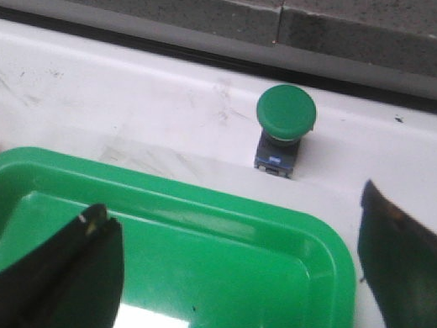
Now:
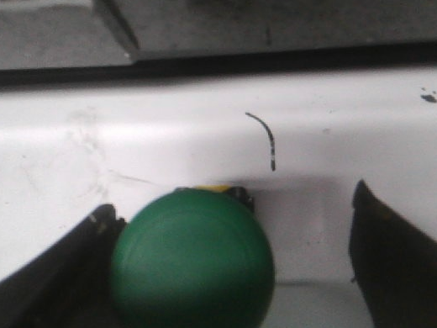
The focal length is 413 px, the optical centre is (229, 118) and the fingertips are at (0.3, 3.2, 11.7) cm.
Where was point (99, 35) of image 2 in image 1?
[272, 27]
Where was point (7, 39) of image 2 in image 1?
[239, 21]
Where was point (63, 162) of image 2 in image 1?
[209, 98]
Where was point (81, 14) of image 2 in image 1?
[273, 16]
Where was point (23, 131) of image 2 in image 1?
[193, 80]
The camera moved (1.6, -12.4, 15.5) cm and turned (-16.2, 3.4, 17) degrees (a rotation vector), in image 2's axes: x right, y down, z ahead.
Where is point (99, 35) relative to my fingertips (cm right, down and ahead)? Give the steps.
Same point in image 1: (272, 27)
Lens distortion: small
Corrected for the turn = (272, 27) rotated by (16.2, -3.4, -17) degrees = (201, -111)
Disparity in y = -111 - 35 = -146 px
Pixels from centre = -111 - 118 = -229 px
Depth = (focal length * move down - pixels from centre * move ahead) / disparity = (413 * (-12.4) - (-229) * 15.5) / (-146) = (-5121.2 - (-3549.5)) / (-146) = -1571.7 / (-146) = 10.8 cm
Right of the camera = (x - centre x) * depth / focal length = (99 - 229) * 10.8 / 413 = -3.4 cm
Down from the camera = (y - centre y) * depth / focal length = (35 - 118) * 10.8 / 413 = -2.2 cm
From the fingertips = (right, down, depth) - fingertips = (-3.4, -2.2, 10.8) - (0.3, 3.2, 11.7) = (-3.7, -5.4, -0.9) cm
Between the fingers? no
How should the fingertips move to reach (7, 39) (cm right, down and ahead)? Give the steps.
Same point in image 1: (239, 21)
Lens distortion: small
Corrected for the turn = (239, 21) rotated by (16.2, -3.4, -17) degrees = (163, -108)
Disparity in x = 163 - 7 = 156 px
Pixels from centre = 163 - 229 = -66 px
Depth = (focal length * move right - pixels from centre * move ahead) / disparity = (413 * 1.6 - (-66) * 15.5) / 156 = (660.8 - (-1023)) / 156 = 1683.8 / 156 = 10.8 cm
Right of the camera = (x - centre x) * depth / focal length = (7 - 229) * 10.8 / 413 = -5.8 cm
Down from the camera = (y - centre y) * depth / focal length = (39 - 118) * 10.8 / 413 = -2.1 cm
From the fingertips = (right, down, depth) - fingertips = (-5.8, -2.1, 10.8) - (0.3, 3.2, 11.7) = (-6.1, -5.3, -0.9) cm
Between the fingers? no
